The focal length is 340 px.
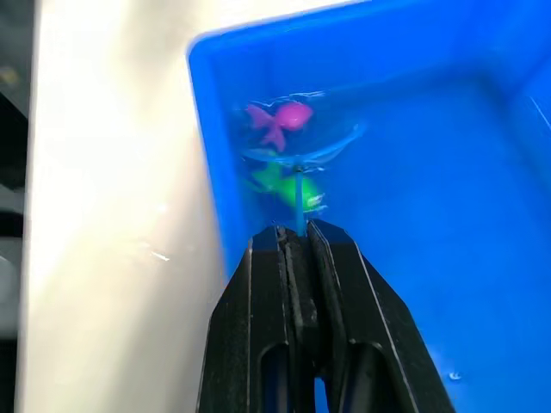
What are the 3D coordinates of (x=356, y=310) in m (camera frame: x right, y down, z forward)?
(0.014, 0.019, 0.059)

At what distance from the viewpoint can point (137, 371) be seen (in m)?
0.185

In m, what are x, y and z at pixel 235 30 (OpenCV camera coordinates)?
(-0.019, -0.082, 0.159)

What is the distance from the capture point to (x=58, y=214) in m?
0.221

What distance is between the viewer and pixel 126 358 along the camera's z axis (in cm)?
18.8

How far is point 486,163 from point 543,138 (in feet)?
0.104

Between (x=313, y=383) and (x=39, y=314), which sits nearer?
(x=313, y=383)

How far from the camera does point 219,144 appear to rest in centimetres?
14.2

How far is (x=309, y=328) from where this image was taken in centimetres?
6.1

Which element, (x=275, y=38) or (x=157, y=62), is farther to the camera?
(x=157, y=62)

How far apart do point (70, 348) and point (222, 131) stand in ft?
0.512

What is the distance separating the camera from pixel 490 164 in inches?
7.61

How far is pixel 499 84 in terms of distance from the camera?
0.203 metres

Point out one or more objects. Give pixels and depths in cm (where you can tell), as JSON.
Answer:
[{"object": "net", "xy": [298, 194]}, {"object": "pink fish", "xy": [281, 118], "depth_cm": 19.1}, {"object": "green fish", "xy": [281, 181], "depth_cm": 18.0}]

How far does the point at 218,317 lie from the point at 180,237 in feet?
0.506

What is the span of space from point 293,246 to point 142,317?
0.154 meters

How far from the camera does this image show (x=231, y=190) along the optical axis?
134 millimetres

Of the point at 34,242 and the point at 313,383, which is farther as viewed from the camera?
the point at 34,242
